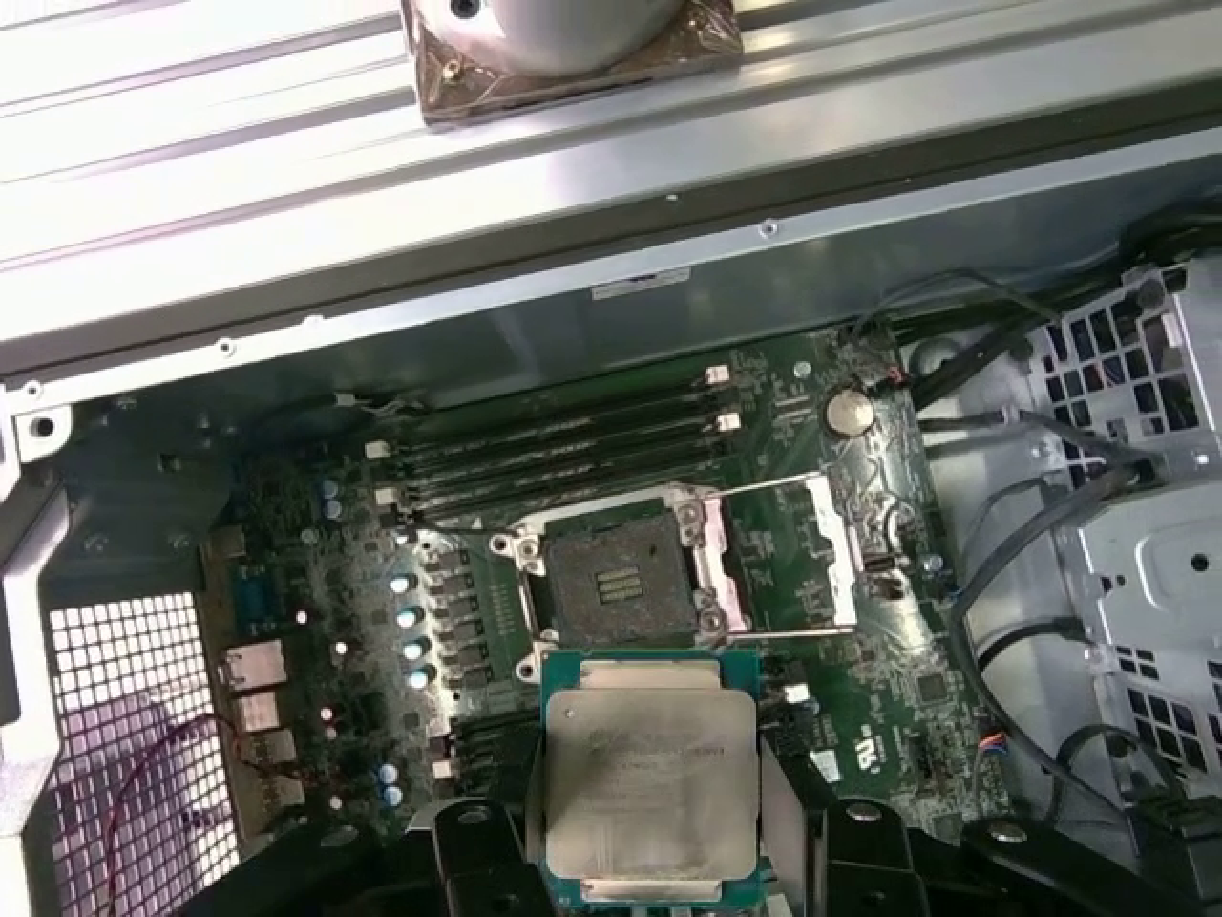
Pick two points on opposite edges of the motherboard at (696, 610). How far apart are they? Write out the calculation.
Actual size: about 30.3 cm
Opposite edges: (224, 673), (953, 577)
Apparent size = sqrt((953 - 224)^2 + (673 - 577)^2) = 735 px
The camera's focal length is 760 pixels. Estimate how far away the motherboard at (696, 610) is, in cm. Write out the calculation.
Depth = focal length * actual size / apparent size = 760 * 30.3 / 735 = 31.3 cm
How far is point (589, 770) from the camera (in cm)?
15.4
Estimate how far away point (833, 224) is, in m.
0.187
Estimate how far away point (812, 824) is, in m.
0.114
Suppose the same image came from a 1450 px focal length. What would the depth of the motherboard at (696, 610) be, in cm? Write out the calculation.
Depth = focal length * actual size / apparent size = 1450 * 30.3 / 735 = 59.8 cm
